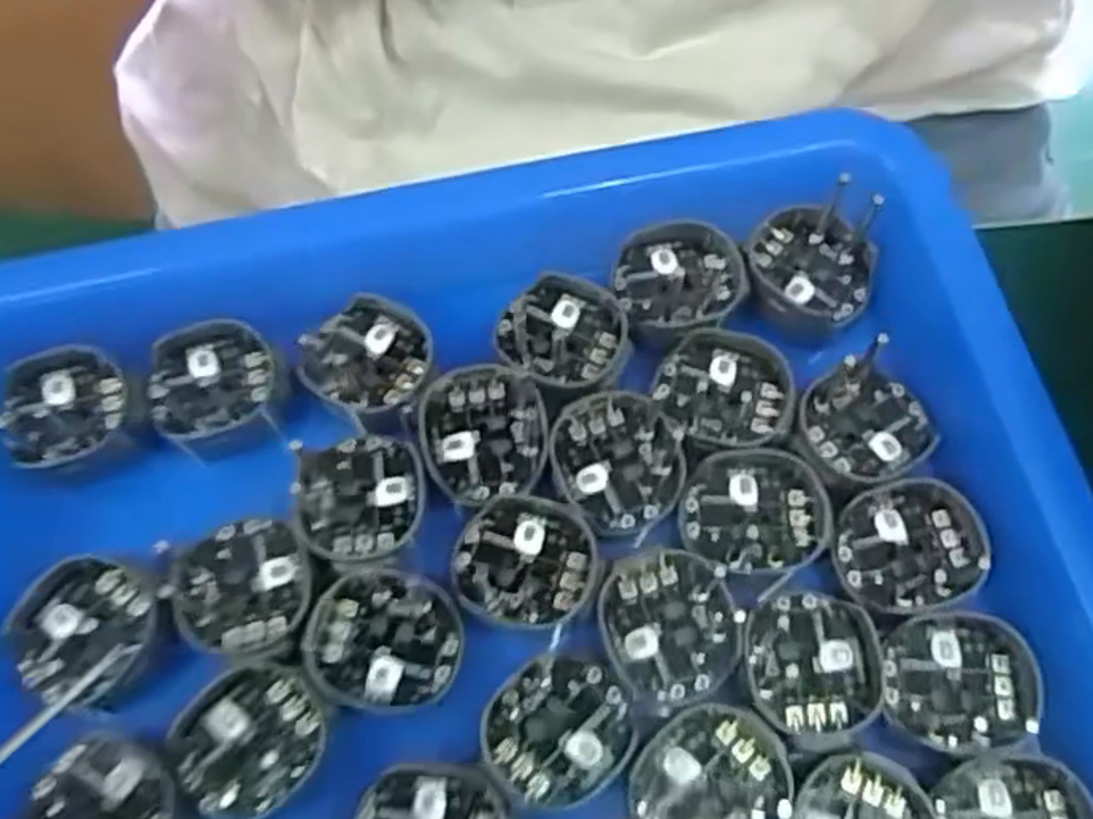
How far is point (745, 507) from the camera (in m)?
0.188
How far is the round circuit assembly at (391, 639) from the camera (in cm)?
17.9
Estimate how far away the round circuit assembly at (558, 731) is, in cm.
17.4
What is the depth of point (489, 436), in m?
0.192
